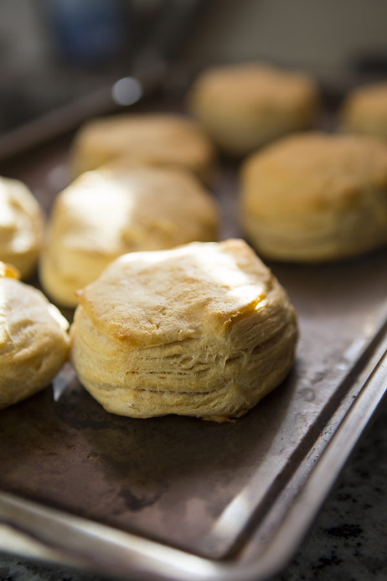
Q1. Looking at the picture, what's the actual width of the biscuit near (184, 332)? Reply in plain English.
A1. To grasp the biscuit near (184, 332), the gripper must open about 7.0cm.

